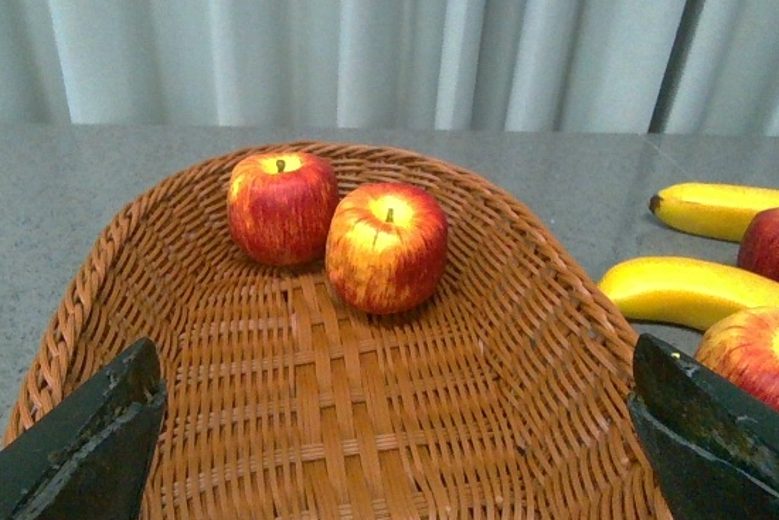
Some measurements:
Input: Which way, right or left, should the view swing so the shot moves off the long yellow banana located at <714, 210> and onto the red apple located at <387, 241>?
[A] right [B] left
Output: [B] left
Input: Pulling the long yellow banana located at <714, 210> toward the side edge of the photo it's farthest from: right or left?
[A] left [B] right
Output: [A] left
Input: If the red apple located at <387, 241> gets picked up only if it is not farther from the camera than the long yellow banana located at <714, 210>, does the red apple located at <387, 241> get picked up?
[A] yes [B] no
Output: [A] yes
